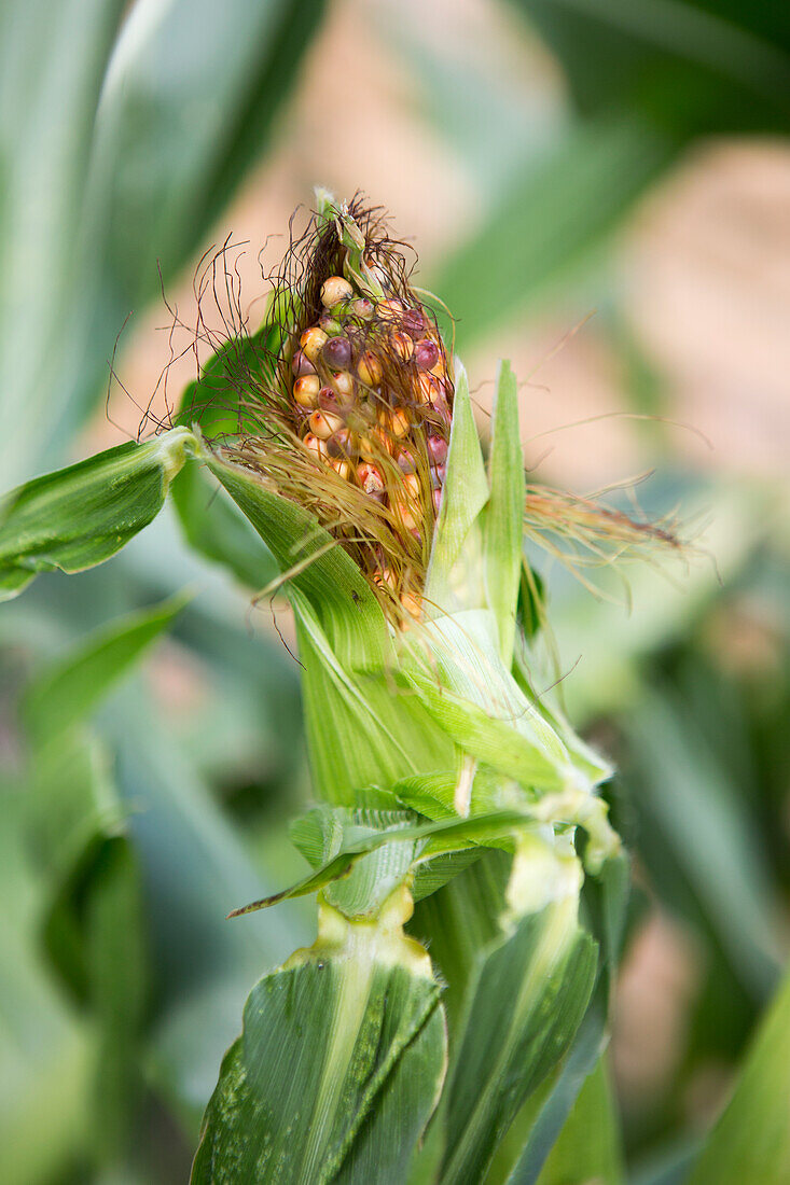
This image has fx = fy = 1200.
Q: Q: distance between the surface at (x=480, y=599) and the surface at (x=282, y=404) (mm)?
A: 72 millimetres
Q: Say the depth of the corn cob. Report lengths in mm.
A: 301 millimetres
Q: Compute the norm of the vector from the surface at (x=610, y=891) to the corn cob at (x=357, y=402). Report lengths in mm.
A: 146 millimetres
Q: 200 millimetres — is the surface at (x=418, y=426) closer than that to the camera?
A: no
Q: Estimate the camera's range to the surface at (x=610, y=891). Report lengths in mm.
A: 323 millimetres
